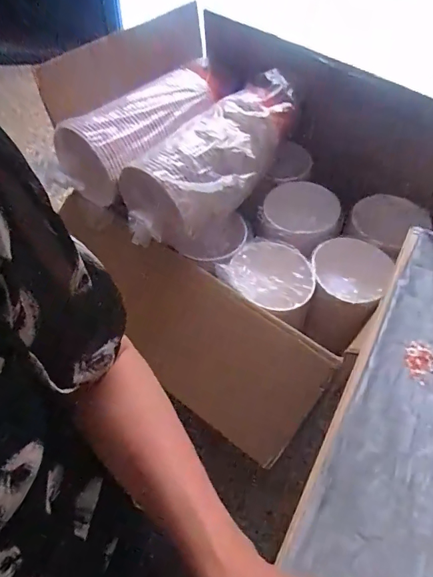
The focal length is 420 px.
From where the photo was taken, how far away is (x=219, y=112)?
0.83m

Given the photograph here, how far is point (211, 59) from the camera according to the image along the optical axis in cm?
96.9

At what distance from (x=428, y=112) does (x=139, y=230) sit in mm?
593

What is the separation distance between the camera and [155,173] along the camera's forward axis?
71.8cm

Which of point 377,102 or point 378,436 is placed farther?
point 377,102

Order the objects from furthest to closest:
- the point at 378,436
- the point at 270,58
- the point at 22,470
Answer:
the point at 270,58
the point at 378,436
the point at 22,470

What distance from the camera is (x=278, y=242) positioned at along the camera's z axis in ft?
2.86

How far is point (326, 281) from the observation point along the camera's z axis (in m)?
0.82

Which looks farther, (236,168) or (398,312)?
(236,168)

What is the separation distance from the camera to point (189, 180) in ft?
2.40

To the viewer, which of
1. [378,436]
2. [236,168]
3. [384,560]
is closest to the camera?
[384,560]

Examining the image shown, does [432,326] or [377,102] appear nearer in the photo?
[432,326]

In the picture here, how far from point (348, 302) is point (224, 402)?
0.962ft

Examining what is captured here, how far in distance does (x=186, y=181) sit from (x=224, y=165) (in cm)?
9.8

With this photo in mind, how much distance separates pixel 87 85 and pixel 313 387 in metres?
0.70

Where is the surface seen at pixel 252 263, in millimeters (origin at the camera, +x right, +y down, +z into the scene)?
(71, -49, 831)

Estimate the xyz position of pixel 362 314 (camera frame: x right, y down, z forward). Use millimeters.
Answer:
(257, 45, 745)

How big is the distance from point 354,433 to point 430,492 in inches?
3.37

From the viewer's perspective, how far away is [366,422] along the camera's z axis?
447 mm

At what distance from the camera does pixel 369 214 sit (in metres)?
0.98

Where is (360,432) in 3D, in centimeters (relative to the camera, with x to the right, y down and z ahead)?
(14.9, 14.9, 43.9)

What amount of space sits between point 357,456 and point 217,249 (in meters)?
0.52

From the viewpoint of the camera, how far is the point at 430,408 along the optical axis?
46.2 cm
